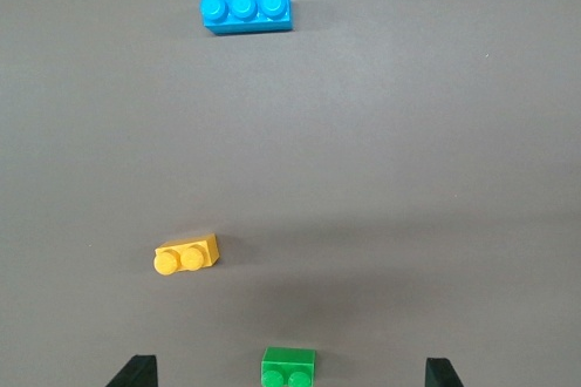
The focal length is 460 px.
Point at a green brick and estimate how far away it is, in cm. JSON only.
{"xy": [288, 368], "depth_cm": 54.1}
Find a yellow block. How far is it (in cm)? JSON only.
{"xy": [186, 257], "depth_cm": 51.5}
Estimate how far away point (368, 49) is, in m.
0.53
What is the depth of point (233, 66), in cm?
53.2
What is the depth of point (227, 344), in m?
0.58
